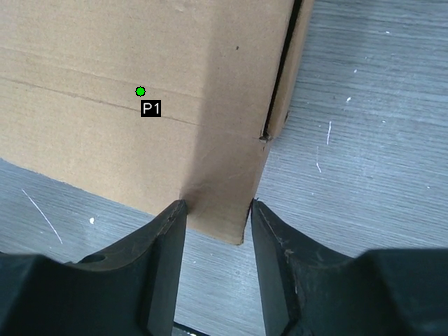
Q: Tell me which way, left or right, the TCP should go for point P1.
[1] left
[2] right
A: [1] left
